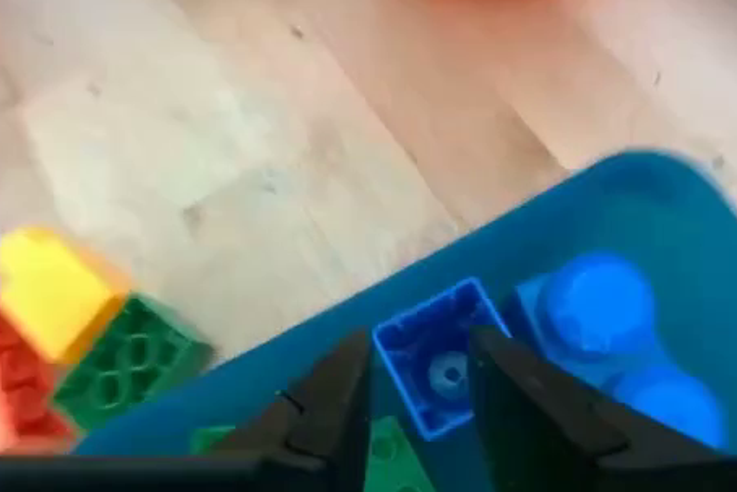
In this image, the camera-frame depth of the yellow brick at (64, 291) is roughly 18.4 centimetres.
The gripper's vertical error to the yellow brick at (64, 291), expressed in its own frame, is 2.0 centimetres down.
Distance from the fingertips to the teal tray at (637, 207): 8.2 centimetres.
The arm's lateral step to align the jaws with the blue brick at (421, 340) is 0.4 centimetres right.
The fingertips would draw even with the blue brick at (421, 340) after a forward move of 2.9 centimetres.
